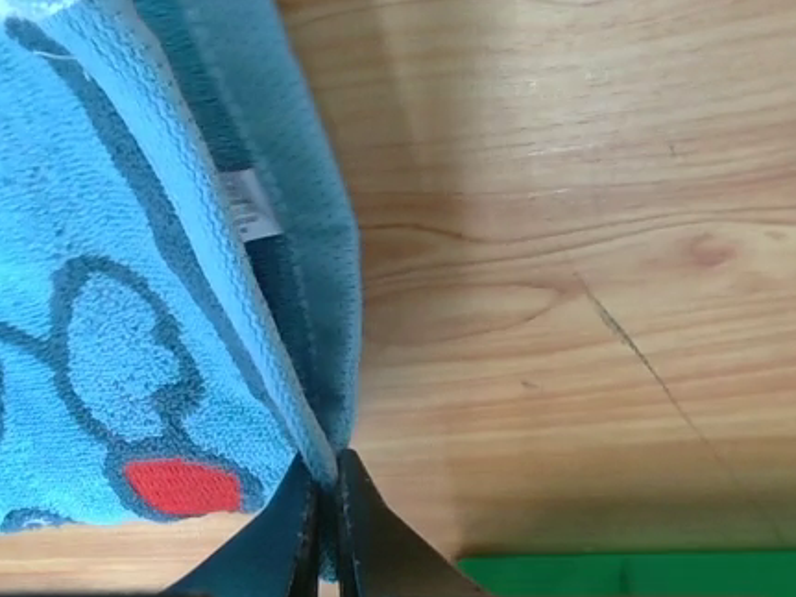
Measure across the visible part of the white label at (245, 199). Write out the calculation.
Real span ≈ 1.4 cm
Edge pixels: (235, 172), (261, 237)
Span in the image = √((261 − 235)² + (237 − 172)²) = 70 px
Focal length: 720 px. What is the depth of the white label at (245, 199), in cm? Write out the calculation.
Depth = focal length × real span / span in the image = 720 × 1.4 / 70 = 14.4 cm
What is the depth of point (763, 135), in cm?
12.9
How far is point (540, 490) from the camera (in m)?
0.193
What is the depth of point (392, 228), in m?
0.149
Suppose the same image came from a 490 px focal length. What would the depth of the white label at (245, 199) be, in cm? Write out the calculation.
Depth = focal length × real span / span in the image = 490 × 1.4 / 70 = 9.8 cm
